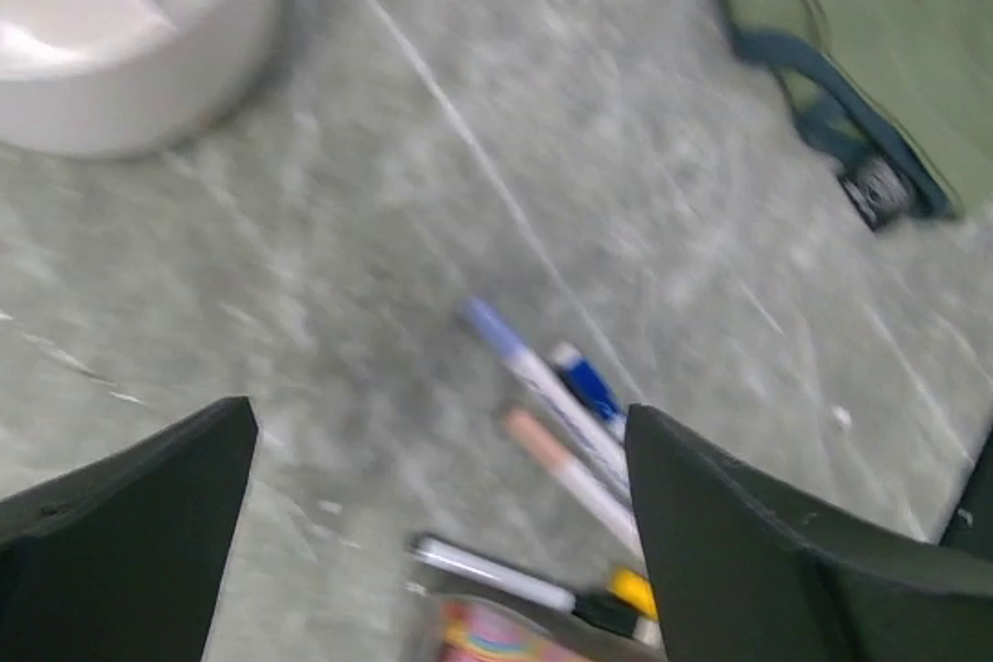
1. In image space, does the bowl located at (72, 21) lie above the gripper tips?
Yes.
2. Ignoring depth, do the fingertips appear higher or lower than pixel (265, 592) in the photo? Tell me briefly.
The fingertips are higher in the photo.
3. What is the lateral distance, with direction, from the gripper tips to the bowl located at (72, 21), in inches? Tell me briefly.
Around 5.3 inches left.
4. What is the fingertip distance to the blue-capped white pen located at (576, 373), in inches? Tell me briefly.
About 6.7 inches from the blue-capped white pen located at (576, 373).
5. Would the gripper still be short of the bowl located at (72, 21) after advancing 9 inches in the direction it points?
No.
